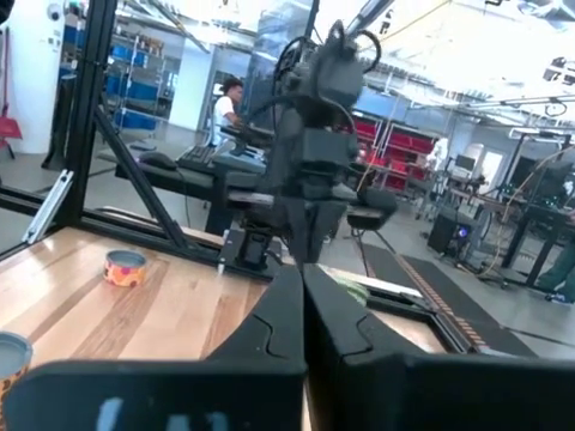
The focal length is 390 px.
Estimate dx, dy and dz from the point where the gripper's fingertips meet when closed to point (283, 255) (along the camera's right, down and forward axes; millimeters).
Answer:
(-13, 67, 732)

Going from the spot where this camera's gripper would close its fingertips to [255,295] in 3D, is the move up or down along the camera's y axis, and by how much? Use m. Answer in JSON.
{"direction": "down", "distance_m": 0.119}

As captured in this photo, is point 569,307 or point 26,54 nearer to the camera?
point 26,54

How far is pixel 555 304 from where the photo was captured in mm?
4075

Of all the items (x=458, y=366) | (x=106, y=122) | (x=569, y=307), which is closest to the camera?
(x=458, y=366)

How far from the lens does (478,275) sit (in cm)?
429.9

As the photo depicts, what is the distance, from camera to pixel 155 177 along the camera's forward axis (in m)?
1.11

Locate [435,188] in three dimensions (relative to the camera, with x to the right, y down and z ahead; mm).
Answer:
(1713, -313, 4692)

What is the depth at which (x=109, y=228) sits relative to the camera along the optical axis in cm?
72.3

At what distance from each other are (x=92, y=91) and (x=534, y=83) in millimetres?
4959

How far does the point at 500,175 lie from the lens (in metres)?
4.51

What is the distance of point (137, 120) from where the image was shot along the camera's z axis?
4.46 metres

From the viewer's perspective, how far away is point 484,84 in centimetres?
447.9

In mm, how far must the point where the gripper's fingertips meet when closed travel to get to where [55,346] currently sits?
411

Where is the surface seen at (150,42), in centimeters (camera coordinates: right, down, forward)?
(-156.5, -196.8, 430.4)

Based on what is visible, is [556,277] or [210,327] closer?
[210,327]

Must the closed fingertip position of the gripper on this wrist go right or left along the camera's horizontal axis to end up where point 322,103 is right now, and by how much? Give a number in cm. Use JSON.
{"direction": "right", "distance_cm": 3.4}

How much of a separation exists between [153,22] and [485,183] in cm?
414.8

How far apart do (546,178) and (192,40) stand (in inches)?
161.80

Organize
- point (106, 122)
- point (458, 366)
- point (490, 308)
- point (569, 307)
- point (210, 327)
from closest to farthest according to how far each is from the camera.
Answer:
point (458, 366) < point (210, 327) < point (106, 122) < point (490, 308) < point (569, 307)

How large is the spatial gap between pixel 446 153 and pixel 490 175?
0.53 meters

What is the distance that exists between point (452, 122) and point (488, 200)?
964mm

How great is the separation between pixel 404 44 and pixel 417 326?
436.7 cm

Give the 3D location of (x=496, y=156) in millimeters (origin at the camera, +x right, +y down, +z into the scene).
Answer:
(2319, -661, 4531)

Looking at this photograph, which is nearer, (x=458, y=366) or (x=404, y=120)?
(x=458, y=366)

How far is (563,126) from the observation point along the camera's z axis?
4.42 metres

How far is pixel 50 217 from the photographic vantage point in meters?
0.64
